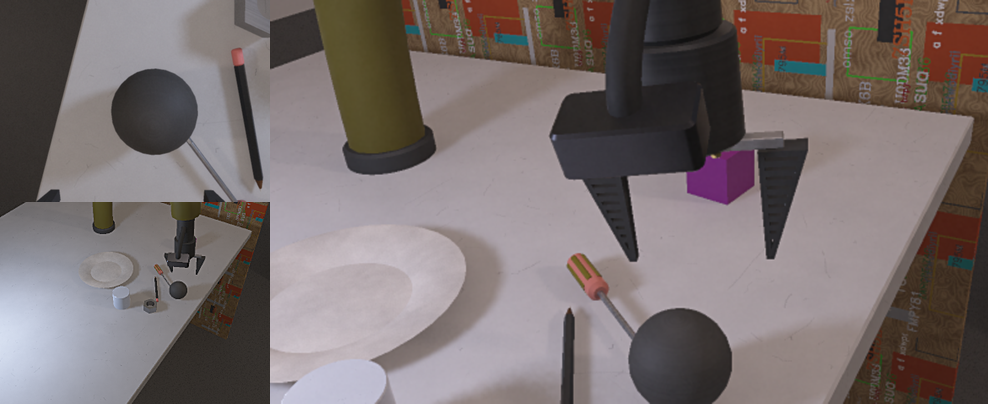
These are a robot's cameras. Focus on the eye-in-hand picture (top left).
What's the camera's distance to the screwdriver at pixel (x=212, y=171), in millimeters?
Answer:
That's 176 millimeters.
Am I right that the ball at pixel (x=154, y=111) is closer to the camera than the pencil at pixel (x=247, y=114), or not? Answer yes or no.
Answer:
Yes.
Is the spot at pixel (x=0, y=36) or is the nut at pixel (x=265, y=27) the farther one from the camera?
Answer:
The more distant is the spot at pixel (x=0, y=36).
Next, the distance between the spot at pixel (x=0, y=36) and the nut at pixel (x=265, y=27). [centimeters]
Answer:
They're about 112.0 centimeters apart.
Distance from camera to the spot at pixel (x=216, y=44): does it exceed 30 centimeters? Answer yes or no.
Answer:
No.
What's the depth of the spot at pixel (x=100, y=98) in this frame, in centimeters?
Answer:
About 18.0 centimeters from the camera.
